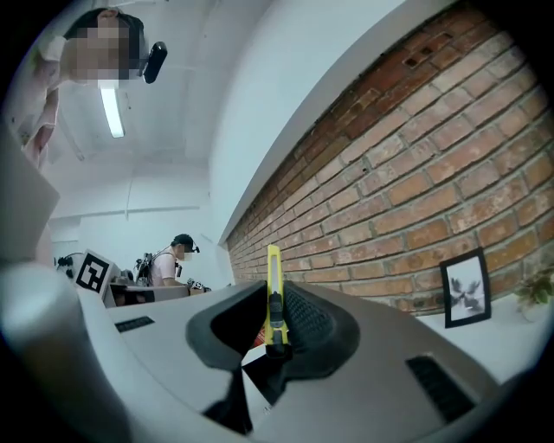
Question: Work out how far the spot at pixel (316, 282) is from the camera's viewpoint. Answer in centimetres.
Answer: approximately 50.8 centimetres

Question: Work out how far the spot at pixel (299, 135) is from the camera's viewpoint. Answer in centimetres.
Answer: approximately 45.0 centimetres

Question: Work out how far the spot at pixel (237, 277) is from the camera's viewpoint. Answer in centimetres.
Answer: approximately 159.8 centimetres

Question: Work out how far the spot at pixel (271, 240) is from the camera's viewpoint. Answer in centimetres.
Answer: approximately 79.7 centimetres

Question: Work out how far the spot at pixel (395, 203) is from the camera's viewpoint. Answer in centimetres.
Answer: approximately 26.8 centimetres

